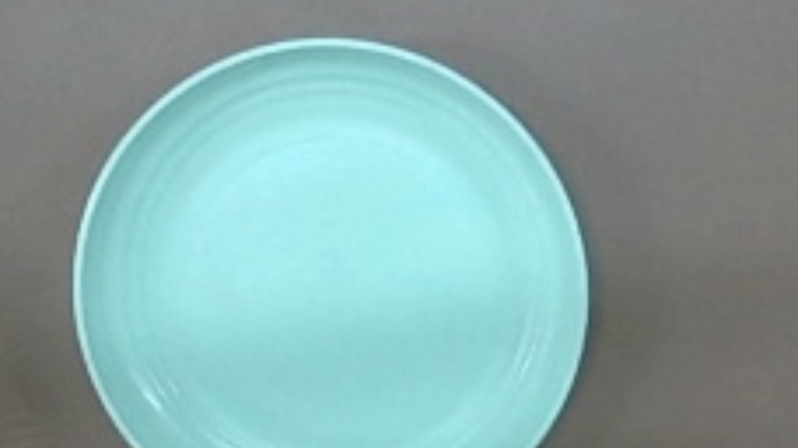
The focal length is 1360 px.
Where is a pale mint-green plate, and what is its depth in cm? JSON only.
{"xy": [330, 295], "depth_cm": 54.1}
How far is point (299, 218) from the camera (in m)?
0.534
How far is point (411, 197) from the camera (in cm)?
53.2
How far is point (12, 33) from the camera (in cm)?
52.2
